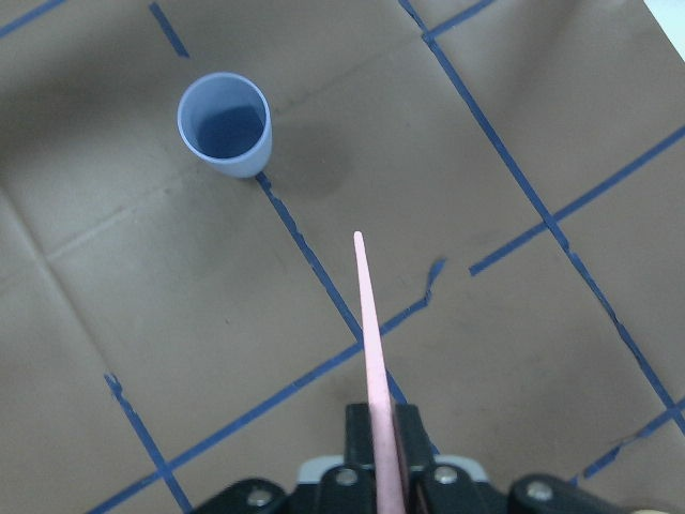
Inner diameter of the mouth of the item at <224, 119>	8 centimetres
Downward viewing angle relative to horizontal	85 degrees
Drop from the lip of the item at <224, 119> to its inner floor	10 centimetres
